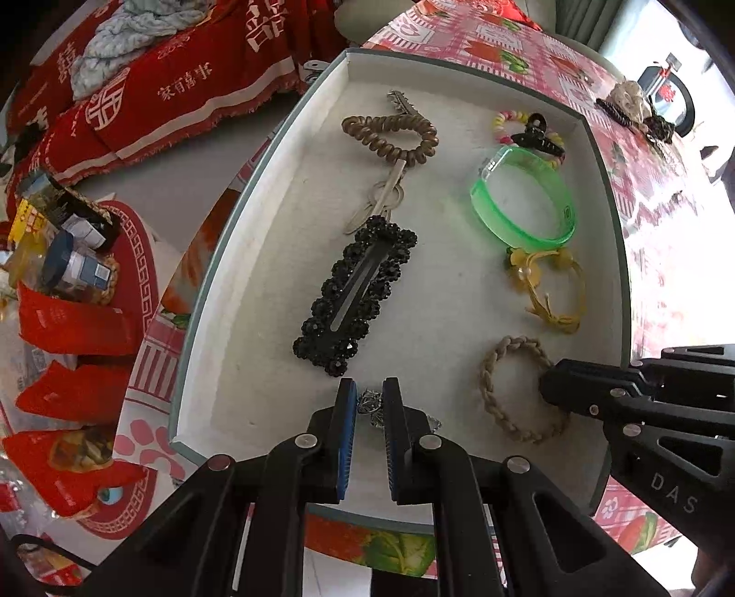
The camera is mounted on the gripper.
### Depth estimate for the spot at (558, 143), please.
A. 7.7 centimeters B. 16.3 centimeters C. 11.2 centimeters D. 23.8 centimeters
B

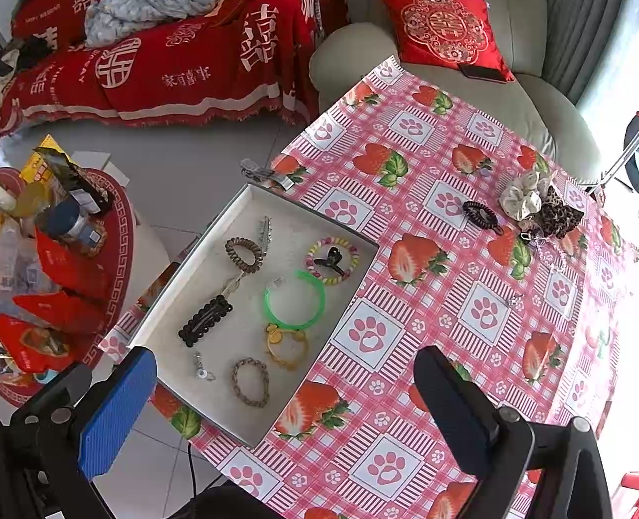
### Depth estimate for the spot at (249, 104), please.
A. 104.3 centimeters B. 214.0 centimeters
A

